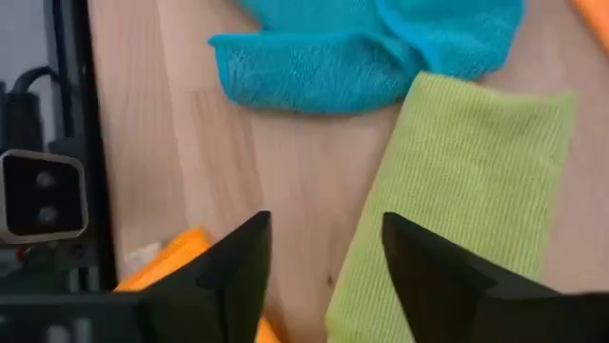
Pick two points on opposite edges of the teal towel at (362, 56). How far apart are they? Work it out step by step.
Physical size: about 15.2 cm
Opposite edges: (216, 56), (505, 56)
Size in pixels = 505 - 216 = 289 px
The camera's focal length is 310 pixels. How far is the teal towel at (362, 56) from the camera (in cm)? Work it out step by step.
Depth = focal length * physical size / size in pixels = 310 * 15.2 / 289 = 16.3 cm
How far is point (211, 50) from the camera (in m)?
0.20
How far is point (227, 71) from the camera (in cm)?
16.4
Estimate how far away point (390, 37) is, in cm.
17.6
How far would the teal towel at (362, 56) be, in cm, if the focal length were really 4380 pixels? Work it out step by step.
Depth = focal length * physical size / size in pixels = 4380 * 15.2 / 289 = 230.4 cm
